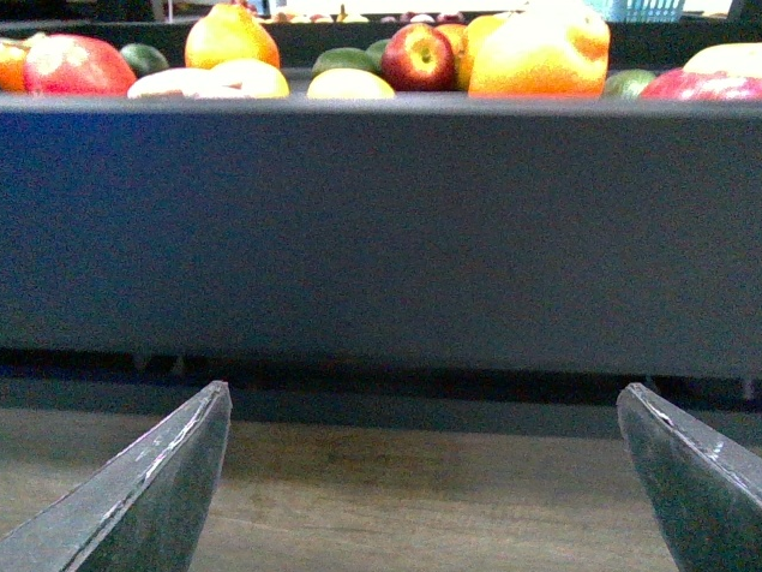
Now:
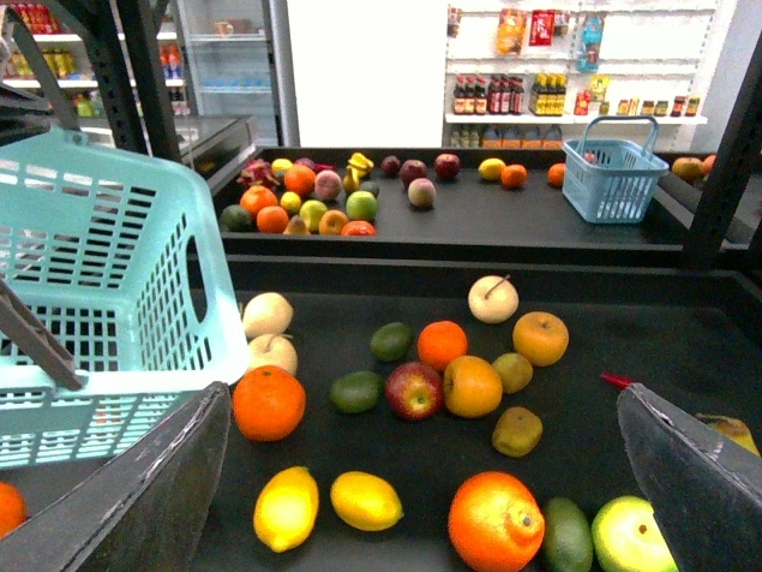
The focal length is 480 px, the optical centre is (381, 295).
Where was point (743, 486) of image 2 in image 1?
on the gripper
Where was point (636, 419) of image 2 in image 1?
on the gripper
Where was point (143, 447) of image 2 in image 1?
on the gripper
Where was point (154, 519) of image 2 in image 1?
on the gripper
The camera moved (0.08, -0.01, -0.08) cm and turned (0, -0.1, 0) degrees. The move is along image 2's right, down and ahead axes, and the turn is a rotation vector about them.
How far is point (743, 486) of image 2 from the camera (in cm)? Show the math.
Same point in image 1: it moves with the camera, so can't triangulate
Depth ≈ 6.9 cm
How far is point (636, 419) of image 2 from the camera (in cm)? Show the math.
Same point in image 1: it moves with the camera, so can't triangulate
Depth ≈ 9.4 cm
